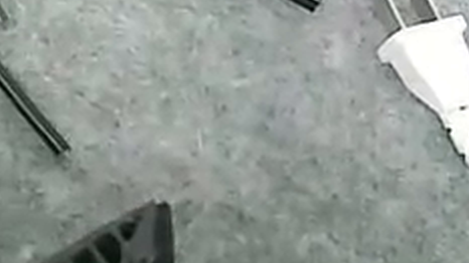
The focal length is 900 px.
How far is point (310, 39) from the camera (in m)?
0.236
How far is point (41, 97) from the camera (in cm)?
20.0
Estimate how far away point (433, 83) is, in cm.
23.3
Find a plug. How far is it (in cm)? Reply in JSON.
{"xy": [427, 49], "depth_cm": 23.5}
